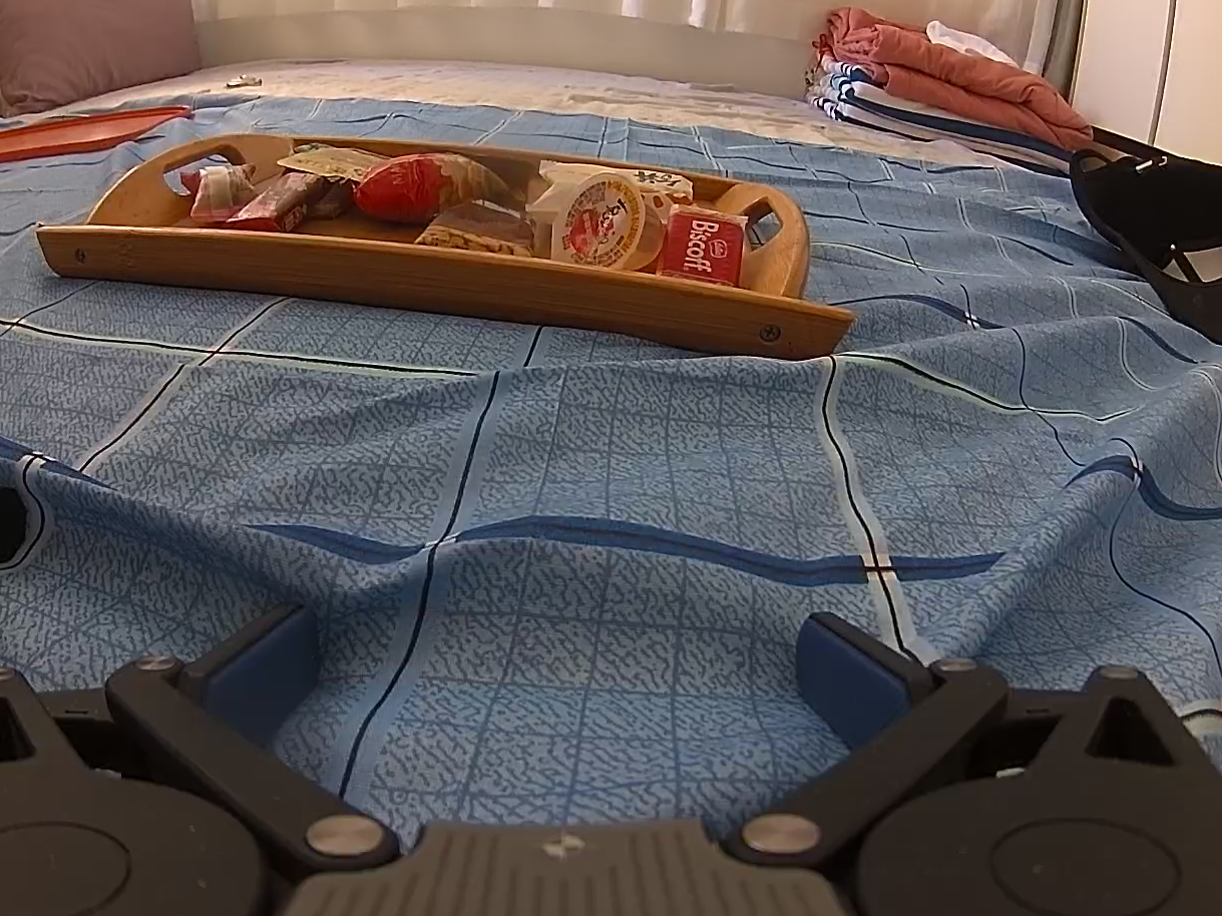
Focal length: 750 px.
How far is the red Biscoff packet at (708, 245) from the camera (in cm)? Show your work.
Actual size ≈ 3.6 cm
Edges: (665, 238), (744, 252)
Apparent size = √((744 - 665)² + (252 - 238)²) = 80 px
Distance from the camera = focal length · actual size / apparent size = 750 · 3.6 / 80 = 33.8 cm
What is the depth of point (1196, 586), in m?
0.163
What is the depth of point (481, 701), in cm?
13.4
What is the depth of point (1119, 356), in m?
0.329
